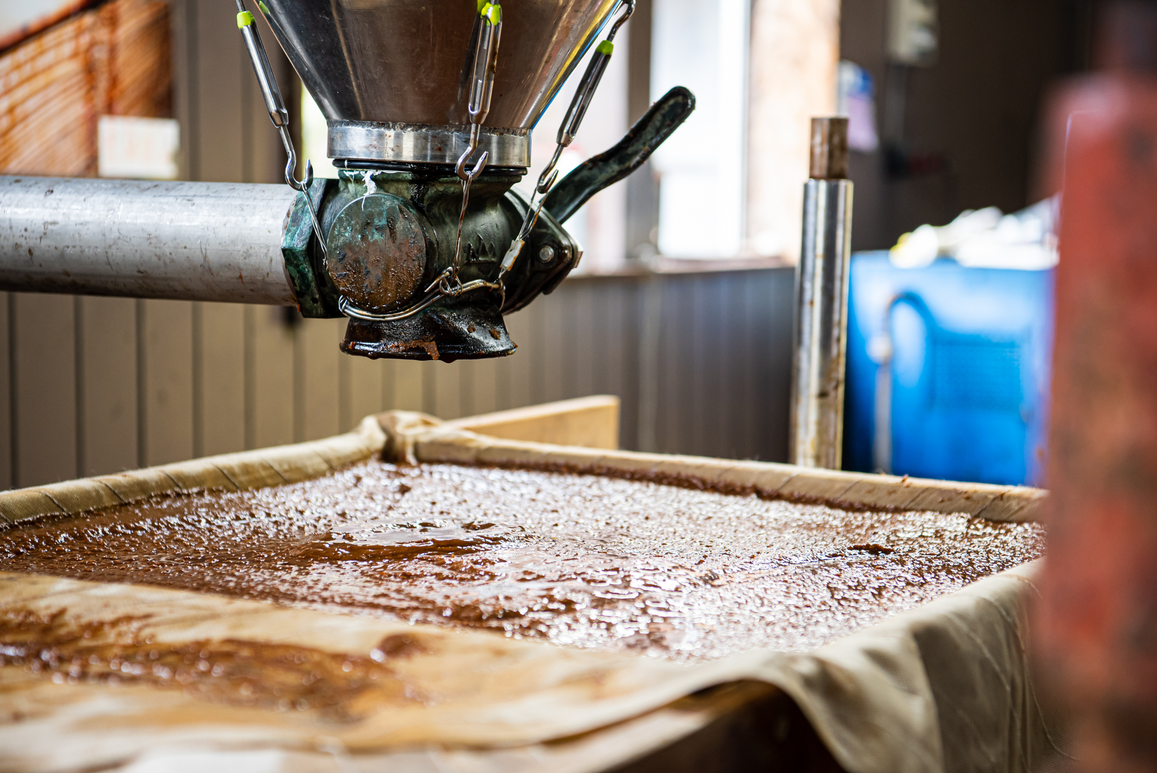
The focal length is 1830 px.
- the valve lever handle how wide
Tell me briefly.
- Probably around 0.1 feet.
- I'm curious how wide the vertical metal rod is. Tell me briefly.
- 0.2 feet
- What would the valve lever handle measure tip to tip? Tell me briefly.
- Around 0.6 feet, longest side.
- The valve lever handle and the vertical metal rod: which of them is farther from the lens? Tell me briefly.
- The vertical metal rod is the more distant one.
